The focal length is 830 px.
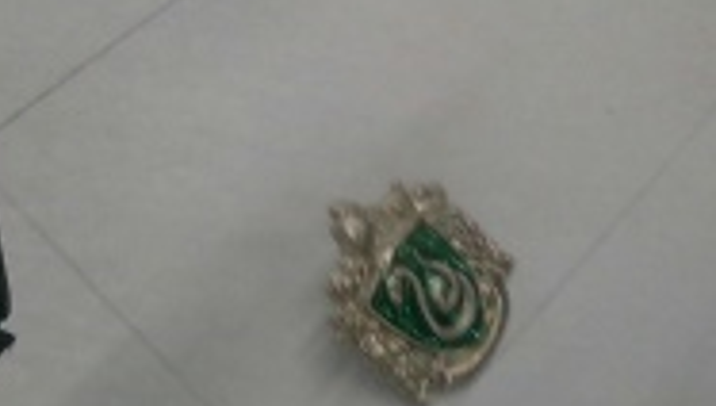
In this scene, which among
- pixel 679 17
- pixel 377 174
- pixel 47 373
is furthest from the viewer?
pixel 679 17

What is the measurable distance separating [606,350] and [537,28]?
0.226 ft

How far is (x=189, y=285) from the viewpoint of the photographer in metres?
0.145

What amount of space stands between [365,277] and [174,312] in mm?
34

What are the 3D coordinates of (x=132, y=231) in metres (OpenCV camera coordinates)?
(-0.040, 0.005, 0.146)

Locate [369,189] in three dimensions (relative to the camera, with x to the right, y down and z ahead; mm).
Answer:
(2, -2, 157)

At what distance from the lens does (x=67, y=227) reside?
0.474 ft

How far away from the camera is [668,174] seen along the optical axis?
0.171 metres

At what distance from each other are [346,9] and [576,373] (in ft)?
0.277

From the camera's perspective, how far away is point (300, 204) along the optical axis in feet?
0.505

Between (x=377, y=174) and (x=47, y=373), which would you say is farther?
(x=377, y=174)

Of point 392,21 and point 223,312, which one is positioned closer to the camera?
point 223,312

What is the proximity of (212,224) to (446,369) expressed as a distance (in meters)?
0.049

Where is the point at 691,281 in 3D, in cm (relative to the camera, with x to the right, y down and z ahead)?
(6.5, 1.5, 16.3)

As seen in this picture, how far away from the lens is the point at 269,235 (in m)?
0.151

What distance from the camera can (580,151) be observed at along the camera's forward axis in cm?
16.9

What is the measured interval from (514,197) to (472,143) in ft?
0.044

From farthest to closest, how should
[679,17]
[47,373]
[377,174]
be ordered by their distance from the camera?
[679,17]
[377,174]
[47,373]

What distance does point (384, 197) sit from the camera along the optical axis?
157 mm

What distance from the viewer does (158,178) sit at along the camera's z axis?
0.495ft

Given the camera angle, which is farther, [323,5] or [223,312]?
[323,5]

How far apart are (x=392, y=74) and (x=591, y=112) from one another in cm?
4.2

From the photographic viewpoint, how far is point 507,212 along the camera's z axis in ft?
0.528
